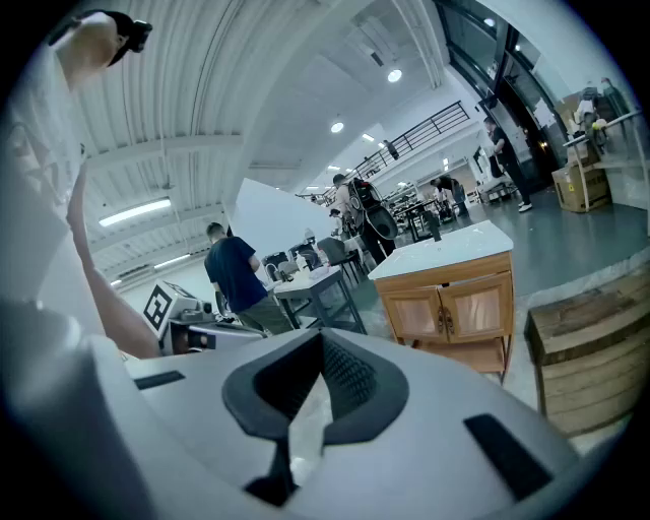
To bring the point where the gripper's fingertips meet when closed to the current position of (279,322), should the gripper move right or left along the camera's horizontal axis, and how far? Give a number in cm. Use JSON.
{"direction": "left", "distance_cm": 40.3}

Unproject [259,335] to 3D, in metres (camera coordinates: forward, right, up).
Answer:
(0.182, -0.085, -0.104)

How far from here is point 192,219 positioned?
2.69 m

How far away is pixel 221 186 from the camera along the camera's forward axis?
8.099 ft

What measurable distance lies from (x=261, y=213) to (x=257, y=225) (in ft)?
1.19

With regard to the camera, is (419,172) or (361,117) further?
(419,172)

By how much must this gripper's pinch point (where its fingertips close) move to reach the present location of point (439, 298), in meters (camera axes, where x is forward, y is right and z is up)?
(0.422, 0.476, -0.114)

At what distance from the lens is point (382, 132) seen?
4.62m

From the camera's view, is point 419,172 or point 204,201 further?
point 419,172

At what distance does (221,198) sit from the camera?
280.4 centimetres

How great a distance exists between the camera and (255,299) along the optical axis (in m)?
1.25

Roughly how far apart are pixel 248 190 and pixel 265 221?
915mm

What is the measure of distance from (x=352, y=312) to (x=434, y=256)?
1004mm

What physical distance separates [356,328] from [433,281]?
3.492ft

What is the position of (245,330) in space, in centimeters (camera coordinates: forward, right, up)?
(18.8, -10.9, -10.2)

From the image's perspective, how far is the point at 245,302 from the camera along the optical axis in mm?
1205

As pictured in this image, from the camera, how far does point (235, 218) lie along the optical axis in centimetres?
301.6

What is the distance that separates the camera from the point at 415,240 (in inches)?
116.83

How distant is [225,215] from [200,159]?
1.48 meters

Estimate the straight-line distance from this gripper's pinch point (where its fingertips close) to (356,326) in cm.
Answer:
148.6

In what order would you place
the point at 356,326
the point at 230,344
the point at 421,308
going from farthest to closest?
the point at 356,326 → the point at 421,308 → the point at 230,344

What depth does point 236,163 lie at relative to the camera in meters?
1.93

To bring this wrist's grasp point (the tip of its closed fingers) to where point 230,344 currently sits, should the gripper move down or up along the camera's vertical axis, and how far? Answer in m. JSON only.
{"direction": "down", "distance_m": 0.060}

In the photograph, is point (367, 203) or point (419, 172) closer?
point (367, 203)

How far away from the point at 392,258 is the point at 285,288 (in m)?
1.02

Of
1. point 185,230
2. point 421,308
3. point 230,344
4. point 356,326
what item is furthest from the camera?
point 185,230

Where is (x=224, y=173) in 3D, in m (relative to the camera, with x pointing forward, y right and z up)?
(2.198, -1.710, 1.452)
